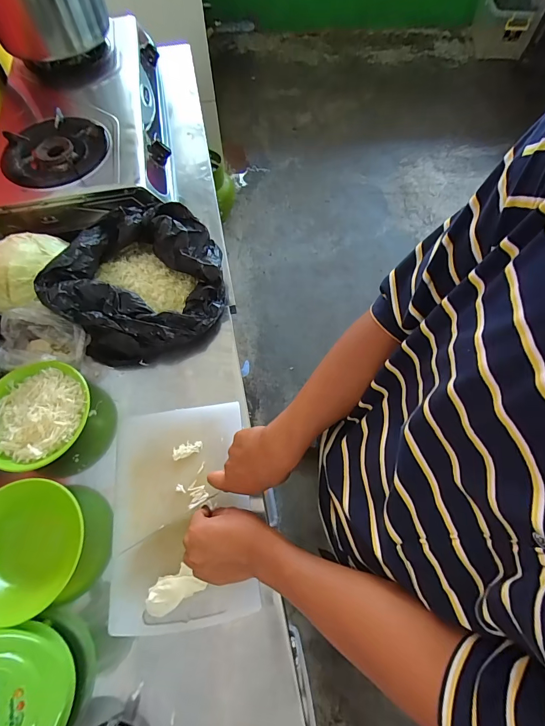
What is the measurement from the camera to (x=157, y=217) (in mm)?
639

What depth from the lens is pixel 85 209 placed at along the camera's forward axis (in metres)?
0.698

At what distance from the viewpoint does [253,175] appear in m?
1.856

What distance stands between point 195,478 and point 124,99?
3.268 feet

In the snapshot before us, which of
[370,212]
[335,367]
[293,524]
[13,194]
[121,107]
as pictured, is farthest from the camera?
[370,212]

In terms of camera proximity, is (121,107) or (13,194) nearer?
(13,194)

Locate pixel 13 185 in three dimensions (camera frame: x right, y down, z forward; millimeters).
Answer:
(-507, -349, 665)

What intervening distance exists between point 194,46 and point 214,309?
1.146 meters

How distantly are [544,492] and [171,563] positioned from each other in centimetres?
47.4

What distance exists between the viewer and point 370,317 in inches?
16.01

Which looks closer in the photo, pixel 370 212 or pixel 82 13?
pixel 82 13

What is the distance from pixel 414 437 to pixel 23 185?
82.2 cm

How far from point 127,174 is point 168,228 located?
0.222 metres

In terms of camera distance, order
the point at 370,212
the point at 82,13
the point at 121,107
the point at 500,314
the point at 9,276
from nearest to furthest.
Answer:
the point at 500,314
the point at 9,276
the point at 82,13
the point at 121,107
the point at 370,212

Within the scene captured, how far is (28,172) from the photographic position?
0.677 metres

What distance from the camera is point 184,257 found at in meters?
0.627

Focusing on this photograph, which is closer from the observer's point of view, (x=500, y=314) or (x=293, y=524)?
(x=500, y=314)

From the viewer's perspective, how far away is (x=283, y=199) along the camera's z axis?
1.806 meters

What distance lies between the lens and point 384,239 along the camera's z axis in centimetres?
169.0

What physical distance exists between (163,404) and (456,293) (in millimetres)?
488

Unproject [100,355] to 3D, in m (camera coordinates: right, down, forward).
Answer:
(-0.311, -0.016, 0.629)

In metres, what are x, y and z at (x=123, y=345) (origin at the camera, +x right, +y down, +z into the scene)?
(-0.259, -0.032, 0.604)

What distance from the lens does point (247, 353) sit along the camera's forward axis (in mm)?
1493
